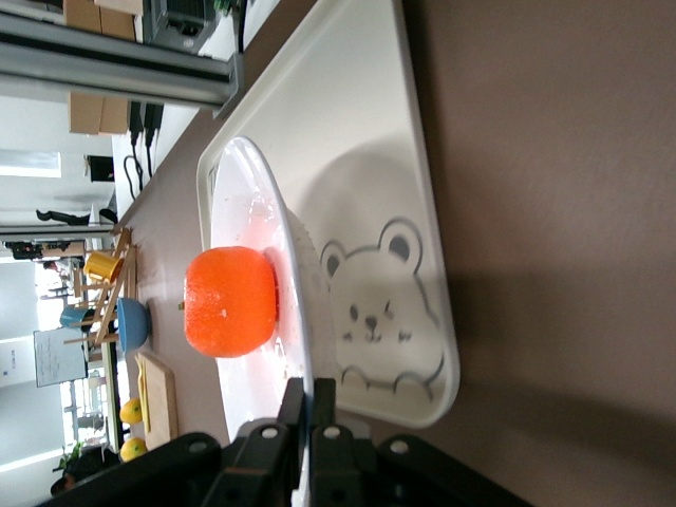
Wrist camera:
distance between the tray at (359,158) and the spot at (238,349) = 0.138 metres
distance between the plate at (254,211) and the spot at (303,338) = 0.112 metres
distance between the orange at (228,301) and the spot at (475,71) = 0.172 metres
